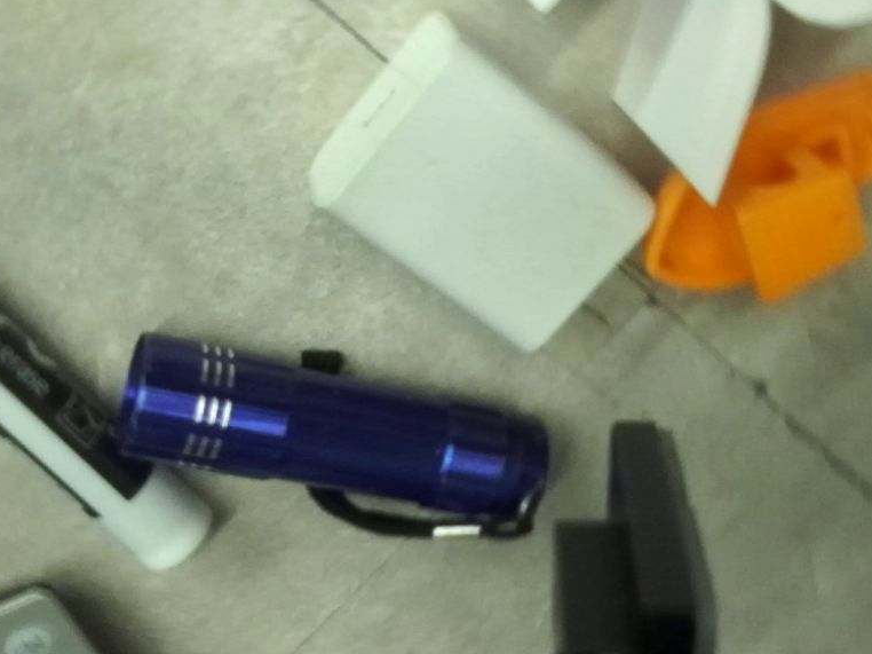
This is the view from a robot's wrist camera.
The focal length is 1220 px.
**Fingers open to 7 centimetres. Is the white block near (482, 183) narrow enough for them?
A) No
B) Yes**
B

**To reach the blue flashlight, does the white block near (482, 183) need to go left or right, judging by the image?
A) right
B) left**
B

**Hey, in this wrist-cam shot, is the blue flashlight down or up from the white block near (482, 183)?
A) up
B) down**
B

